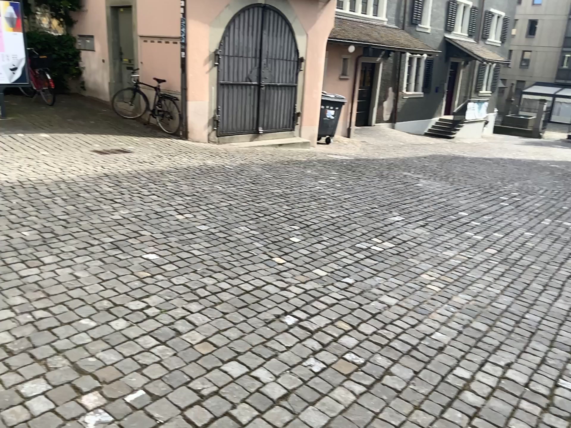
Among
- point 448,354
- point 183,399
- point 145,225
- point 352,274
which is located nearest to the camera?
point 183,399

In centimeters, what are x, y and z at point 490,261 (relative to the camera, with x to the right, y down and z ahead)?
(191, 42, 431)

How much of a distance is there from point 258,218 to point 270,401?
2768 millimetres

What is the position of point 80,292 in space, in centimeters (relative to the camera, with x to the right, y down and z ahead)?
(-117, 46, 278)

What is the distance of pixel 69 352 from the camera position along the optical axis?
222 cm

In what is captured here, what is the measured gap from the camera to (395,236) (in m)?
4.69

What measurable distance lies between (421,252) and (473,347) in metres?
1.68

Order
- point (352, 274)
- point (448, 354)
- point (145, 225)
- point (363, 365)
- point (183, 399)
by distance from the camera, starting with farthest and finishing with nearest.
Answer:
1. point (145, 225)
2. point (352, 274)
3. point (448, 354)
4. point (363, 365)
5. point (183, 399)

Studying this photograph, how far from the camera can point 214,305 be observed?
9.20ft

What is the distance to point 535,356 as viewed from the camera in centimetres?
271

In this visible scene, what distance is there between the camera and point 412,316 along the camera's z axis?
9.82 feet

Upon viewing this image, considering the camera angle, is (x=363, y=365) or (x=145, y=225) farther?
(x=145, y=225)

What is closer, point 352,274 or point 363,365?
point 363,365

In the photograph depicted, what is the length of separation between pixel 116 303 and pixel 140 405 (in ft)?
2.93

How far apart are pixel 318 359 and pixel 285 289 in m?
0.81

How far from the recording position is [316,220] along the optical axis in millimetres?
4902

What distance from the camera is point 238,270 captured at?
3.39 metres

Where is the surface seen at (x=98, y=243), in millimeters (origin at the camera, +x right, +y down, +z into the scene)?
(-1360, 214, 3529)

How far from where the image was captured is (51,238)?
3.49m

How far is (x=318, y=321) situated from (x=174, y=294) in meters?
0.89

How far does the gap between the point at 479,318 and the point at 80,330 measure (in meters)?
2.42

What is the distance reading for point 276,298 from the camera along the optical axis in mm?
3006

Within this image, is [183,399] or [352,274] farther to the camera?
[352,274]
